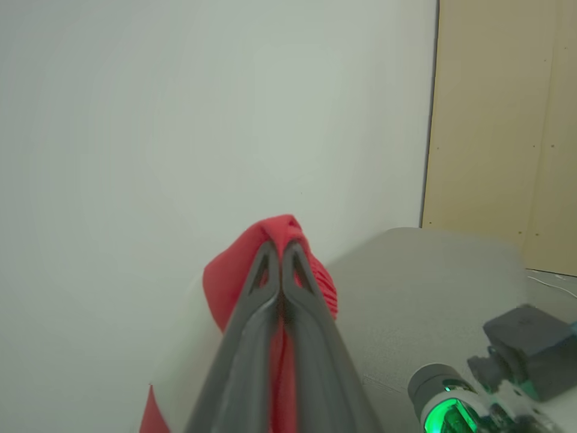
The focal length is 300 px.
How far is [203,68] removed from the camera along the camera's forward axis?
22.47 inches

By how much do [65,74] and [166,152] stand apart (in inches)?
7.41

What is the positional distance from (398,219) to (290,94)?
1.03 m

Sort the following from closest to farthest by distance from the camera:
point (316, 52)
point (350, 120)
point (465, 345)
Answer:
point (465, 345) < point (316, 52) < point (350, 120)

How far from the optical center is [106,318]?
1.652ft

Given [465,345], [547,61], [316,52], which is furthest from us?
[547,61]

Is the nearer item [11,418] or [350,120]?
[11,418]

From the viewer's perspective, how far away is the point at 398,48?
1.29 m

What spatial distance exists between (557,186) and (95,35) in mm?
2055

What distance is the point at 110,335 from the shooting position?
0.51m

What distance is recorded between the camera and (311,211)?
0.93 metres

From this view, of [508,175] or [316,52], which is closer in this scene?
[316,52]

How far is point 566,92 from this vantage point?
127.7 centimetres

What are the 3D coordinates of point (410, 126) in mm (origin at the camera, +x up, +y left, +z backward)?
(476, -646, -1552)

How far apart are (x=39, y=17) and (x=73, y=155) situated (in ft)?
0.62

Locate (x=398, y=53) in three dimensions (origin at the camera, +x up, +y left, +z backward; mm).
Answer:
(736, -497, -1302)

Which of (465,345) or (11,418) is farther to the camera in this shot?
(465,345)

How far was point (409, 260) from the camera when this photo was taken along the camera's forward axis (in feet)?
3.15

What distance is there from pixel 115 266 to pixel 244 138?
37.7 cm

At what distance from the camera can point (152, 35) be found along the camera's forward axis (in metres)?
0.49

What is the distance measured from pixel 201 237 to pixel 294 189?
0.32m

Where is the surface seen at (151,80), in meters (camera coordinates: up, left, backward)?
(0.236, 0.238, -0.499)

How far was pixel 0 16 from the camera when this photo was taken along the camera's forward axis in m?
0.34
